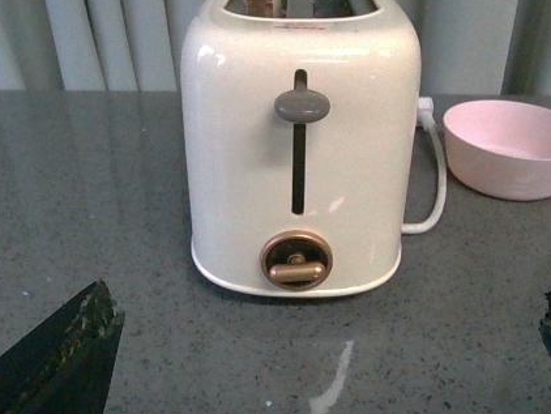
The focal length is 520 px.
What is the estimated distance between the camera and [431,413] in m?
0.260

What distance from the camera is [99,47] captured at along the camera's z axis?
62.3cm

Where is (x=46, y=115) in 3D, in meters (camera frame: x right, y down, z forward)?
(-0.259, -0.103, 0.581)

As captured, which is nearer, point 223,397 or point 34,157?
point 223,397

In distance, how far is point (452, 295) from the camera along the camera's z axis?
332 millimetres

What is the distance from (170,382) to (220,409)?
0.032 meters

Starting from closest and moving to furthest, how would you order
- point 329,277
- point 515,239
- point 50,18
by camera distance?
1. point 329,277
2. point 515,239
3. point 50,18

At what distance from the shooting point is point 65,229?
1.291ft

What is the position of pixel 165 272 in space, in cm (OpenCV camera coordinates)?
(-7.3, 4.3, 34.9)

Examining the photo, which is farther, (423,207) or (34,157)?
(34,157)

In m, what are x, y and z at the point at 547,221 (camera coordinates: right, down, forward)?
(0.210, 0.011, 0.401)

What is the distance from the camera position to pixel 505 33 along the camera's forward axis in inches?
23.24

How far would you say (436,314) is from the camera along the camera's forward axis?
0.317 m

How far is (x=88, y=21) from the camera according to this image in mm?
609

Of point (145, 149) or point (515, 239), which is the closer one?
point (515, 239)

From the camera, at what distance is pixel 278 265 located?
0.287m

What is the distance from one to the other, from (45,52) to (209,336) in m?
0.509

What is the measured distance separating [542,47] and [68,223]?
22.35 inches

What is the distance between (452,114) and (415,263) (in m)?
0.176

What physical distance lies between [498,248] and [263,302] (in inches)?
6.91

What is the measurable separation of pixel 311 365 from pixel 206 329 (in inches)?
2.53

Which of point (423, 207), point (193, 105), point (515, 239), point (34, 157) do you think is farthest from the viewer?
point (34, 157)

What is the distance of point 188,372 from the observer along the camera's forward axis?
0.920ft
